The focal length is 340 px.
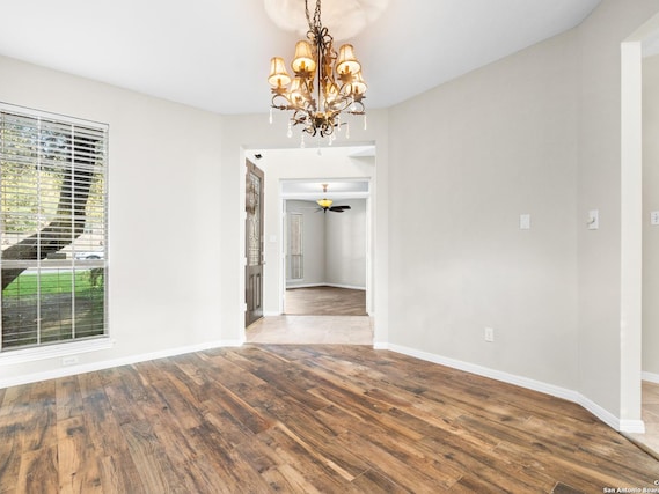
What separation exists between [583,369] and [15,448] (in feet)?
12.4

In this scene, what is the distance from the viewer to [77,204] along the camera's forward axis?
127 inches

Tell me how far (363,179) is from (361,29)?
3614mm

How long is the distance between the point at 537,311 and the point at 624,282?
71 centimetres

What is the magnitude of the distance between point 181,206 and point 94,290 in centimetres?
119

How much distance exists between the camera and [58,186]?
3130 mm

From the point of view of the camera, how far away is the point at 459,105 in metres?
3.30

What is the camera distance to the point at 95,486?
1.69 metres

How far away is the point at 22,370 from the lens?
299 cm

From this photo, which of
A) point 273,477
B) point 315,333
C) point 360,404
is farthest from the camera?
point 315,333

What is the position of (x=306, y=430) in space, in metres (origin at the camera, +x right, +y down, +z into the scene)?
(-0.15, 1.18, 2.19)

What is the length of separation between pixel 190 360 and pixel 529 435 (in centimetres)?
310

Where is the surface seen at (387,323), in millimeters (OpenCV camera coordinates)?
(683, 898, 3990)

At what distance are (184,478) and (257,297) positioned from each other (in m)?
3.91

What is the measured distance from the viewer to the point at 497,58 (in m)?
2.97

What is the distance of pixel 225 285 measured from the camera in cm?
418

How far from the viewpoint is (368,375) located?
124 inches

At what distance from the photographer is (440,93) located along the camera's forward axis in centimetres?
346

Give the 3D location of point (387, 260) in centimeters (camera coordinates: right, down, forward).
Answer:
(68, 16, 400)

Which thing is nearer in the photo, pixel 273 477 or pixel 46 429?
pixel 273 477

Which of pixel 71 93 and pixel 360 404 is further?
pixel 71 93

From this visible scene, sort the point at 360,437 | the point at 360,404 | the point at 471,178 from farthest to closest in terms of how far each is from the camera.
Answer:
the point at 471,178, the point at 360,404, the point at 360,437

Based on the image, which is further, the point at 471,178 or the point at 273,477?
the point at 471,178
